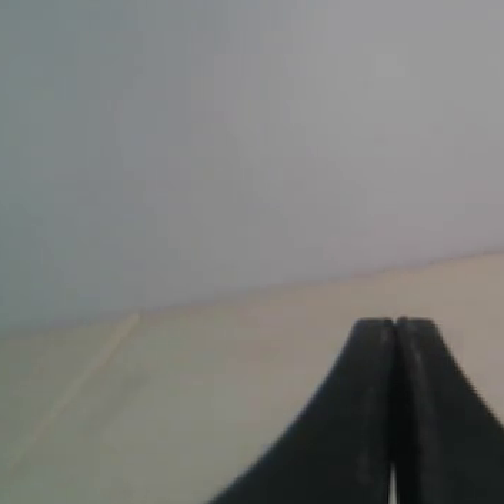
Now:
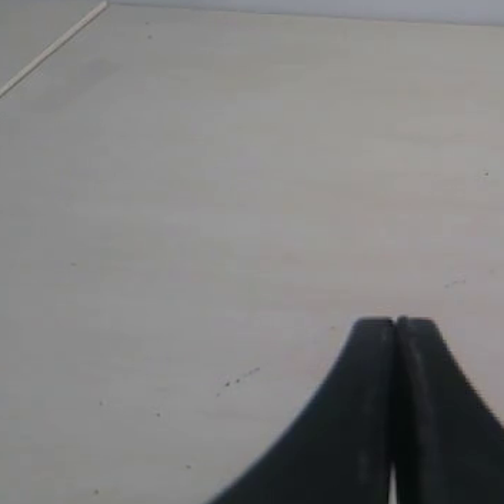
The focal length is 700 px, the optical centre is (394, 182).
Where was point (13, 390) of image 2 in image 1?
out of view
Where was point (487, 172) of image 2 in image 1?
out of view
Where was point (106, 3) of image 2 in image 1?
[144, 318]
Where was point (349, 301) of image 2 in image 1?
out of view
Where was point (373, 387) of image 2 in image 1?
on the gripper
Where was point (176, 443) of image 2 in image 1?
out of view
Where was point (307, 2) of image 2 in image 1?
[323, 272]
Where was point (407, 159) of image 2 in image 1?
hidden
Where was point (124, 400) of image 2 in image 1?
out of view
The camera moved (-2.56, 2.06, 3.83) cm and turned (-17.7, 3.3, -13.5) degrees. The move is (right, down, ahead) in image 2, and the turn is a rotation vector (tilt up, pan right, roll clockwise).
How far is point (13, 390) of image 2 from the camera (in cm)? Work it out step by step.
Same point in image 1: out of view, so can't triangulate
Depth ≈ 32.8 cm
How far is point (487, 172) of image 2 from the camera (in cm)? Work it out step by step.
Same point in image 1: out of view, so can't triangulate
Depth ≈ 47.1 cm
